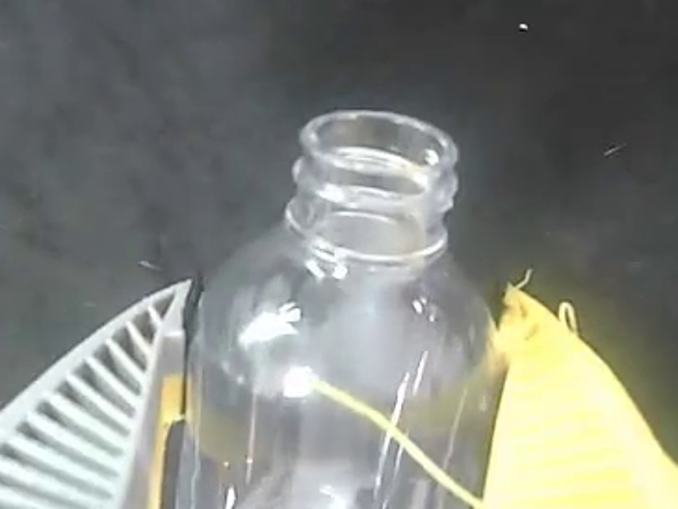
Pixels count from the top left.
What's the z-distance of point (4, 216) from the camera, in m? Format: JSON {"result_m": 0.167}
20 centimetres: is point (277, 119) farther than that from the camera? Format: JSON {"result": false}
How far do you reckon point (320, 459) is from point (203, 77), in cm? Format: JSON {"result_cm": 7.5}
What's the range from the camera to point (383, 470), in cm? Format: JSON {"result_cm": 10.9}
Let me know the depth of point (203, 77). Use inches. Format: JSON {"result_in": 5.9}
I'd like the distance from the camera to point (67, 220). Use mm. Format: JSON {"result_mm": 166}
